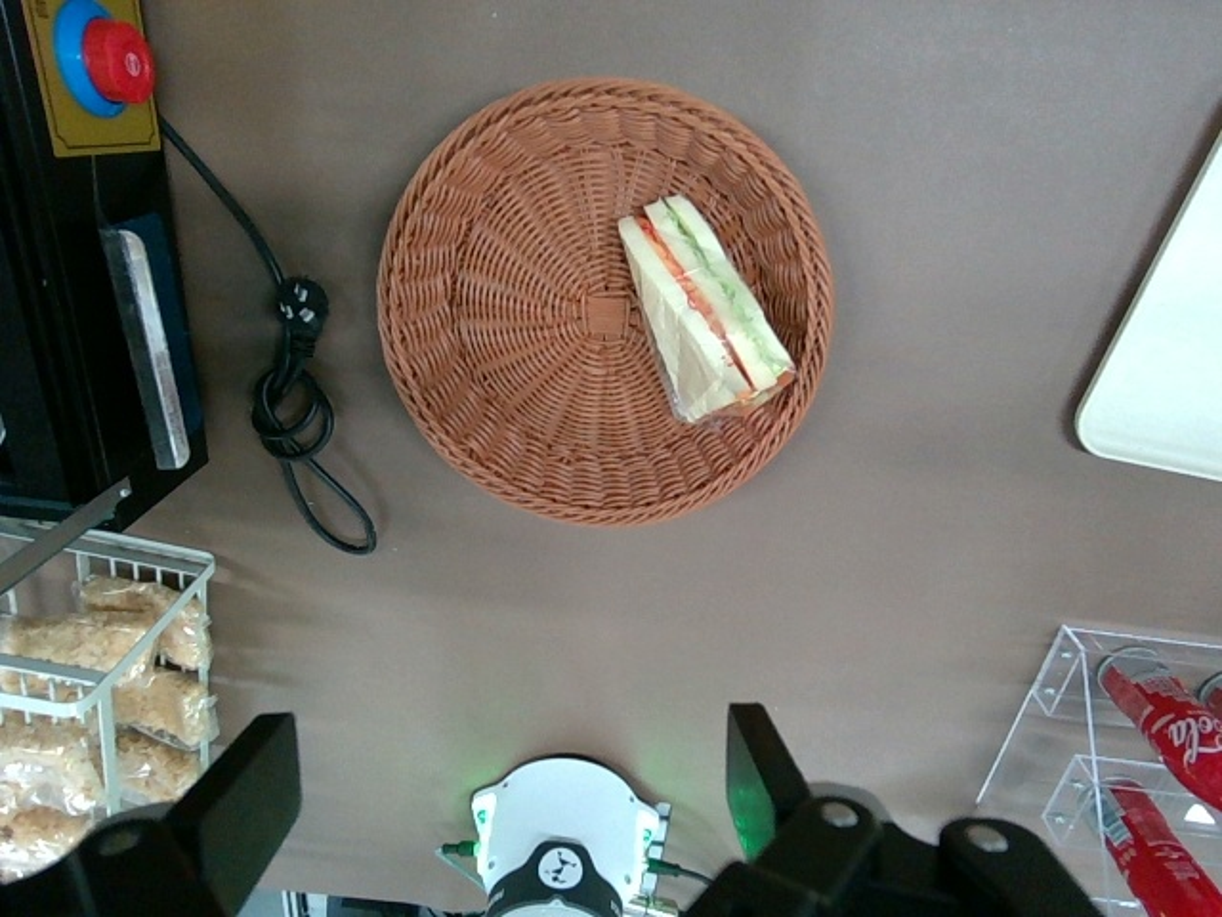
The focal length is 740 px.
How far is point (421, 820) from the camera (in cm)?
77.3
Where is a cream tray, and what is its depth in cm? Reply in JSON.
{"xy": [1165, 365], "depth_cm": 53.1}
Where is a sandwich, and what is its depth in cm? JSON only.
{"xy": [707, 310], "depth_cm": 43.6}
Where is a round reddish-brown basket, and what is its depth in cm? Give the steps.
Pixel: (506, 289)
Edges: (377, 301), (831, 301)
Size in pixels = 831 - 377 = 454 px
Physical size ≈ 29.2 cm
Distance from the camera = focal length · physical size / size in pixels = 740 · 29.2 / 454 = 47.6 cm
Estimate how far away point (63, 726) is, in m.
0.58
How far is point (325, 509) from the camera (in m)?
0.61
